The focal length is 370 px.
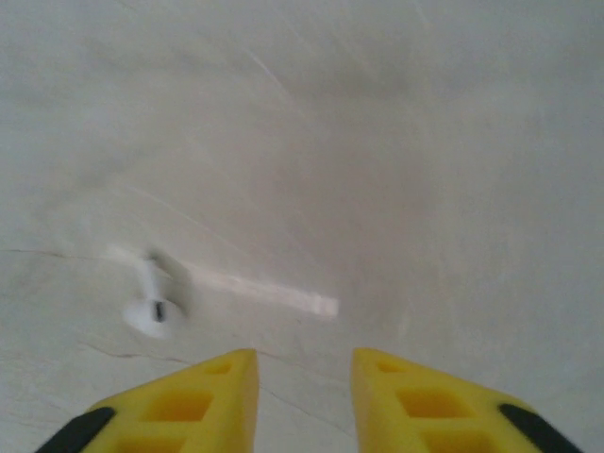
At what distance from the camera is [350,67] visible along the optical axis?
113mm

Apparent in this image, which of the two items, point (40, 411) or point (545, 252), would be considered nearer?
point (545, 252)

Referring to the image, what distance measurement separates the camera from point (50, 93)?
5.07 inches

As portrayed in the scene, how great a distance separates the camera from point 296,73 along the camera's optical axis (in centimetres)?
11.5

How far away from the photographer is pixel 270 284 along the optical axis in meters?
0.145

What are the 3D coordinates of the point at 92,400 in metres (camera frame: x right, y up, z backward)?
(-0.103, -0.087, -0.184)

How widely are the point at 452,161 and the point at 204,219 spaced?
8.9 centimetres

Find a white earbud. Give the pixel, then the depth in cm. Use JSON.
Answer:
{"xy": [151, 307], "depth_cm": 15.7}

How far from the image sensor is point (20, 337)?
6.87 inches

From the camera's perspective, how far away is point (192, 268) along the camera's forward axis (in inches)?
5.78

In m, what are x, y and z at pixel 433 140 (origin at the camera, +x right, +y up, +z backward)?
(0.043, 0.028, -0.117)

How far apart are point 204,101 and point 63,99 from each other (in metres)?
0.052

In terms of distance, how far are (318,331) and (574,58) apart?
122mm

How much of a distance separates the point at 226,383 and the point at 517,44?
11.7 centimetres

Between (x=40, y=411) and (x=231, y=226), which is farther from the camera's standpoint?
(x=40, y=411)

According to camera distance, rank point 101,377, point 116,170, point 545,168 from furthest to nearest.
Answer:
point 101,377
point 116,170
point 545,168

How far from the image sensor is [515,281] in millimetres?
130

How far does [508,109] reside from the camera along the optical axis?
0.111 metres
